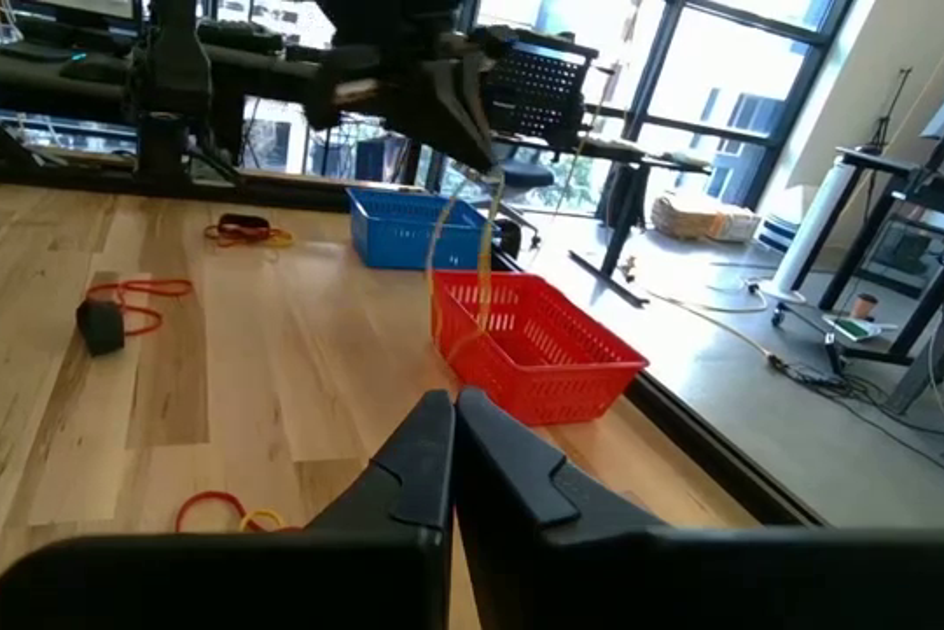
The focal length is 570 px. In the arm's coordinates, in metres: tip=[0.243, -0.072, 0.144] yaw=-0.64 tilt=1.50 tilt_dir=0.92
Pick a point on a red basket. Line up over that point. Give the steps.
Red basket: at (544, 350)
Going straight down, the gripper lands: below the image
Error right in the image ≈ 0.138 m
Error up in the image ≈ 0.334 m
Image right, in the arm's axes = (cos(yaw), sin(yaw)) = (cos(-0.64), sin(-0.64)) = (0.802, -0.597)
Image up, in the arm's axes = (-sin(yaw), cos(yaw)) = (0.597, 0.802)
Move = error right × image right + error up × image up = 0.138 × (0.802, -0.597) + 0.334 × (0.597, 0.802) = (0.310, 0.185) m
Target = tip + move = (0.243, -0.072) + (0.310, 0.185) = (0.553, 0.113) m
Length of the move = √(0.310² + 0.185²) = 0.361 m
Already lined up (within 0.02 m)? 0.361 ≥ 0.02, so no
